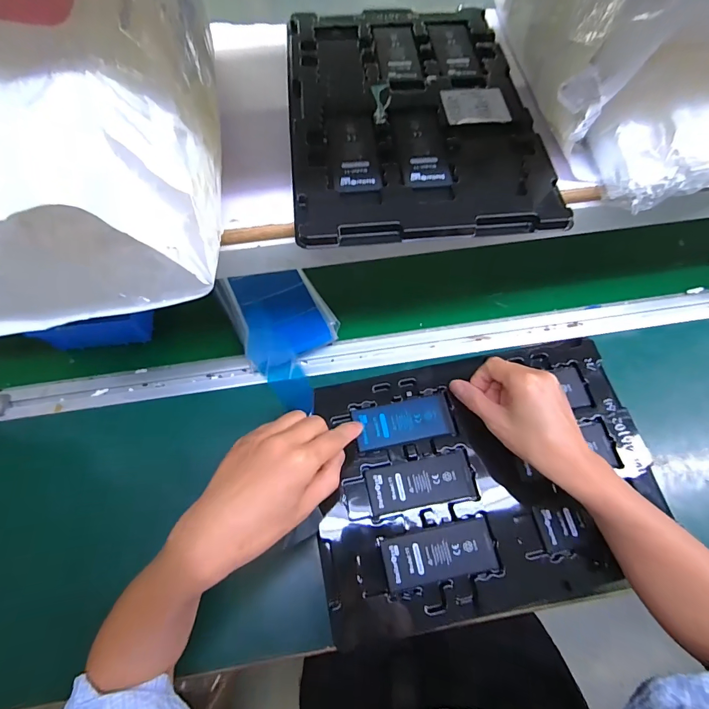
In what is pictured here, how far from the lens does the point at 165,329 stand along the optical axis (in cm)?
55.4

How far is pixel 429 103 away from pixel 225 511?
1.320ft

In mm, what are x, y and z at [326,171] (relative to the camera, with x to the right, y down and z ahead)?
(-25, -161, 353)

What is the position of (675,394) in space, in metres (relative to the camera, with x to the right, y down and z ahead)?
(0.417, 0.052, 0.520)

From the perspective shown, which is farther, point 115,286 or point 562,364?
point 562,364

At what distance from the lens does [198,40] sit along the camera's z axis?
307 mm

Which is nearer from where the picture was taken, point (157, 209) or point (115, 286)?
point (157, 209)

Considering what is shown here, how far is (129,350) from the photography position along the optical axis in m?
0.550

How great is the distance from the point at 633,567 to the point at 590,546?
1.58 inches

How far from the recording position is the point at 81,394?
512mm

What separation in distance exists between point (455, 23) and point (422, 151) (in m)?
0.214

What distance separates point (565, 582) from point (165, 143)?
457 millimetres

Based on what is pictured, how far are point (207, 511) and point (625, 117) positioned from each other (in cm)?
44.7

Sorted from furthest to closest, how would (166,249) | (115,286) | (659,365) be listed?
(659,365) → (115,286) → (166,249)

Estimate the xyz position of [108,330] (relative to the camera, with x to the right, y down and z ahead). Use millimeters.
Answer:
(-319, -32, 517)

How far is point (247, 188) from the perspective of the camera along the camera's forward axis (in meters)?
0.379

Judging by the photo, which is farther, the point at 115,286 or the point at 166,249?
the point at 115,286

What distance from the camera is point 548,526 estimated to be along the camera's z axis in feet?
1.218

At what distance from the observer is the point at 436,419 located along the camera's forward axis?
16.16 inches

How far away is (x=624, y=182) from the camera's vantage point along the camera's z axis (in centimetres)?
33.8

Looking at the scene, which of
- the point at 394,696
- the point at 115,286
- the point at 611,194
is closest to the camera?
the point at 115,286

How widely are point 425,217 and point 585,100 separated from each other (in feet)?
0.460

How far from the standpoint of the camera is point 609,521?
32.4 centimetres
